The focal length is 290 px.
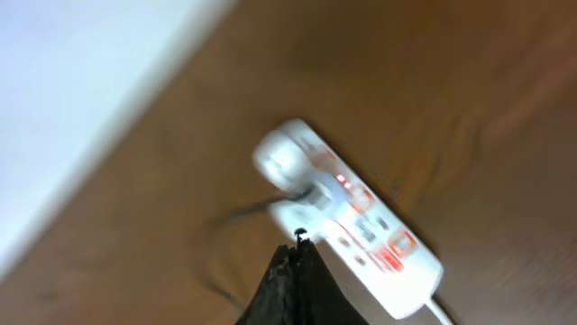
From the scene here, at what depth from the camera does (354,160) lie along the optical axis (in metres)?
0.323

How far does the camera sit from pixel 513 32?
0.916ft

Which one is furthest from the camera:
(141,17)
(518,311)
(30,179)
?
(30,179)

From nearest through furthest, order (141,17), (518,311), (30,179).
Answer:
(518,311), (141,17), (30,179)

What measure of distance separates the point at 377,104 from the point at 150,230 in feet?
1.149

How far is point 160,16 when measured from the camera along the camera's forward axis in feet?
1.174

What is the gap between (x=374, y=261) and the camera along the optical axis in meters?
0.277

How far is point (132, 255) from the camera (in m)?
0.425

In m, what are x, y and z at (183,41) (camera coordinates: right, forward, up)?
(-0.141, 0.401, 0.165)

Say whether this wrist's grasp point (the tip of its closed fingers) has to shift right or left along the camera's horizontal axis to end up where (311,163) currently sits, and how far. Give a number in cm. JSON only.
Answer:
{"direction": "right", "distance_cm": 2.8}

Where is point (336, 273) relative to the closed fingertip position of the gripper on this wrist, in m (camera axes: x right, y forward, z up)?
(0.055, 0.221, -0.086)

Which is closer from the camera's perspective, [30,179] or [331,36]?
[331,36]

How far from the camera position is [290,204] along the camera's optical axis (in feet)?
0.946

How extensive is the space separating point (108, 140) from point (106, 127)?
0.081 ft

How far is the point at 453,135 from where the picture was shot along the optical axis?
289 millimetres

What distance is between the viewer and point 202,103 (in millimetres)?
406

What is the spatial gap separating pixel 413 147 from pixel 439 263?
0.115 meters

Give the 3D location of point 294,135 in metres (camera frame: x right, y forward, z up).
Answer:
(0.010, 0.339, 0.029)

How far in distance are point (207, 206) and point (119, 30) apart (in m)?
0.235

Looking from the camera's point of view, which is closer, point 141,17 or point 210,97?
point 141,17

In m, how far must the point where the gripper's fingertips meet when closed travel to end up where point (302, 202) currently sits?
0.190

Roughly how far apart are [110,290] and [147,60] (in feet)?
1.114

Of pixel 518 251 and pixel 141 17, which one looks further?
pixel 141 17

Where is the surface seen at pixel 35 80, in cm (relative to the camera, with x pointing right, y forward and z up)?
(-27.7, 32.0, 8.9)

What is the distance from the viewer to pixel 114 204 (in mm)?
448

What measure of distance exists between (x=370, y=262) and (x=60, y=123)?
408 millimetres

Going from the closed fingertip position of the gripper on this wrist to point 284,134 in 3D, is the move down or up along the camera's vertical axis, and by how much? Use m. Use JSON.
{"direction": "up", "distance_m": 0.067}
